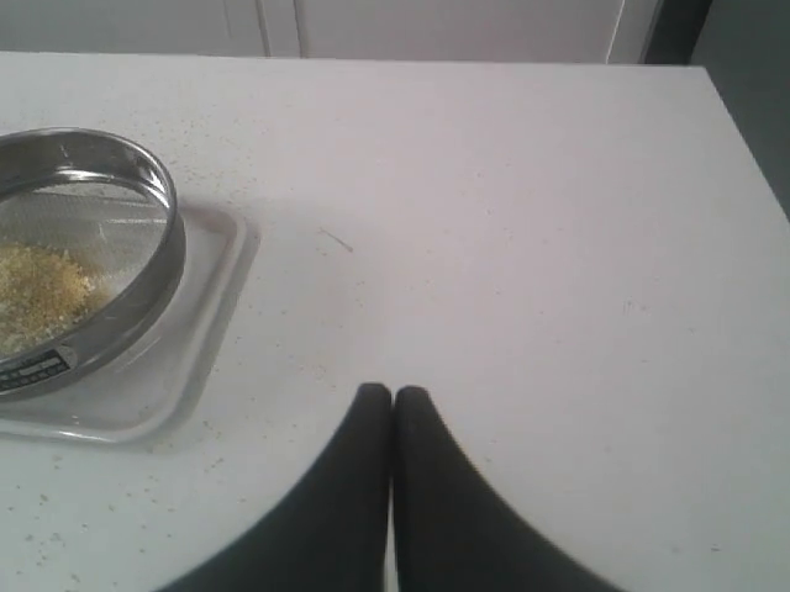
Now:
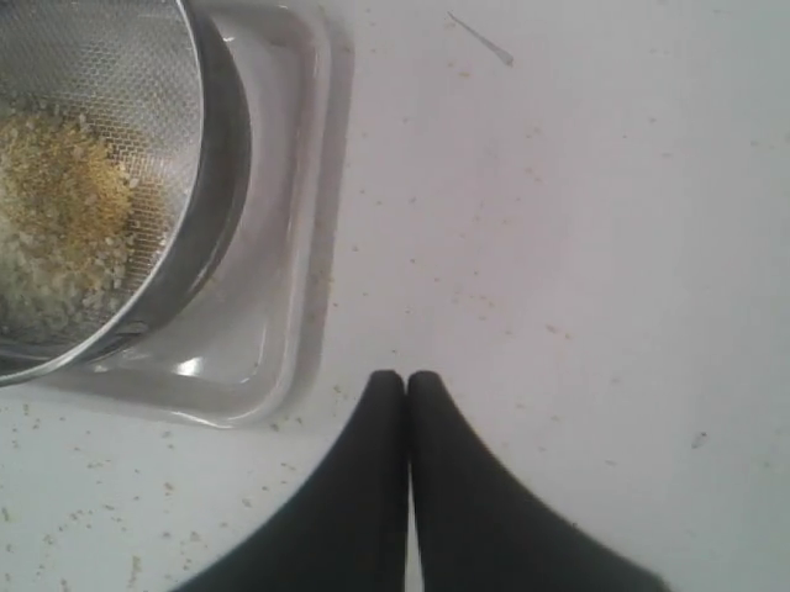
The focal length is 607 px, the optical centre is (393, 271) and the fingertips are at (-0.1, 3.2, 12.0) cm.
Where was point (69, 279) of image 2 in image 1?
[20, 339]
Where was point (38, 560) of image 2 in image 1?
out of view
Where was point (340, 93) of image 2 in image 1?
[247, 256]
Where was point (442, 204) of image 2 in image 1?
[304, 313]
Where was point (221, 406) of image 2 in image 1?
[114, 425]
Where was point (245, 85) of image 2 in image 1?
[186, 243]
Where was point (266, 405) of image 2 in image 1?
[150, 423]
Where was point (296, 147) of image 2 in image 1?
[211, 280]
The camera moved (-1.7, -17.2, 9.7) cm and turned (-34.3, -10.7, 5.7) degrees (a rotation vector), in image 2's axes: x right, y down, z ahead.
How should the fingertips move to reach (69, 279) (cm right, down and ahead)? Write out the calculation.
Match in image 1: (20, 339)
Lens distortion: small
Corrected for the turn = (20, 339) rotated by (34.3, 10.7, -5.7) degrees = (126, -4)
Parallax in y = -4 − 279 = -283 px
Pixels from centre = -4 − 271 = -275 px
Depth = (focal length × move down − pixels from centre × move ahead) / parallax = (607 × (-17.2) − (-275) × 9.7) / (-283) = (-10440.4 − (-2667.5)) / (-283) = -7772.9 / (-283) = 27.5 cm
Right of the camera ≈ -14.5 cm
Down from the camera ≈ 0.4 cm
From the fingertips = (right, down, depth) − fingertips = (-14.5, 0.4, 27.5) − (-0.1, 3.2, 12.0) = (-14.4, -2.8, 15.5) cm
Is that point where the fingertips would close? no
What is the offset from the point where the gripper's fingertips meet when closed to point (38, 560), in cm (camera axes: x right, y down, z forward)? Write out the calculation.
Match in image 1: out of view, so can't triangulate
Depth ≈ 25.8 cm
Right of the camera ≈ -14.9 cm
Down from the camera ≈ 12.2 cm
From the fingertips = (right, down, depth) − fingertips = (-14.9, 12.2, 25.8) − (-0.1, 3.2, 12.0) = (-14.8, 9.0, 13.8) cm
Is that point where the fingertips would close? no
